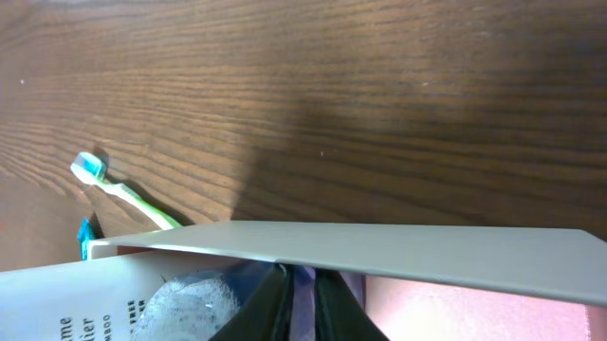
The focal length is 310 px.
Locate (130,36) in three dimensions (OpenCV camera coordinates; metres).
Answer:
(-0.164, -0.128, 0.294)

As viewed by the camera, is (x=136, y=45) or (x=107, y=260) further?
(x=136, y=45)

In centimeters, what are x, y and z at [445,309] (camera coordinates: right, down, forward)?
(6.9, 6.7, 14.5)

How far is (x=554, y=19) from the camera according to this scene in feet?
0.421

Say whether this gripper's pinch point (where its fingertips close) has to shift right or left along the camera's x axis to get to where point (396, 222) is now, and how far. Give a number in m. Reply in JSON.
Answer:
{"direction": "right", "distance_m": 0.050}

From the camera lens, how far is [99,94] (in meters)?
0.321

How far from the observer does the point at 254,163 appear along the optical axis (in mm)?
210

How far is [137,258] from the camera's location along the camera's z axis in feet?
0.410

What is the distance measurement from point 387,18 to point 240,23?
10.8 centimetres

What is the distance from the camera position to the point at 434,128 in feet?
0.496

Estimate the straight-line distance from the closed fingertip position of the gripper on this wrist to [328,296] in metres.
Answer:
0.028

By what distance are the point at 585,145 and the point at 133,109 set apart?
32.1 cm

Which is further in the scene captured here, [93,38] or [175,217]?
[93,38]

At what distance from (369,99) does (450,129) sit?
0.147ft

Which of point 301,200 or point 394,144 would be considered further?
point 301,200

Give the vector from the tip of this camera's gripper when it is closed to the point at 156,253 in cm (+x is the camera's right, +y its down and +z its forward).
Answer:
(-6.1, 0.1, 3.7)

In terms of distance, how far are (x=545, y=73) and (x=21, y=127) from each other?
1.922 ft

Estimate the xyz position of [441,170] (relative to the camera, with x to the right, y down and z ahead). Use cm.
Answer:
(6.8, 0.1, 14.9)

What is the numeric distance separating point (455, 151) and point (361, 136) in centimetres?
4.8

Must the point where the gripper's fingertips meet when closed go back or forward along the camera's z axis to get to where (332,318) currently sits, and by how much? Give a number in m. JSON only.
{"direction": "back", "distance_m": 0.035}

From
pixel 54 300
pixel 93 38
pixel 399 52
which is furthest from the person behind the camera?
pixel 93 38

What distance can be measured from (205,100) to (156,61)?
0.078 metres

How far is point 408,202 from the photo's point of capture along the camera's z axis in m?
0.157

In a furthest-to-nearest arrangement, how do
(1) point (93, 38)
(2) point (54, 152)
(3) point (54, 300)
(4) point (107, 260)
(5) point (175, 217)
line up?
1. (2) point (54, 152)
2. (1) point (93, 38)
3. (5) point (175, 217)
4. (4) point (107, 260)
5. (3) point (54, 300)

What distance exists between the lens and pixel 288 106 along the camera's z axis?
196 mm

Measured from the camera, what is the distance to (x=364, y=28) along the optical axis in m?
0.172

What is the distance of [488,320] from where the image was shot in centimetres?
13.6
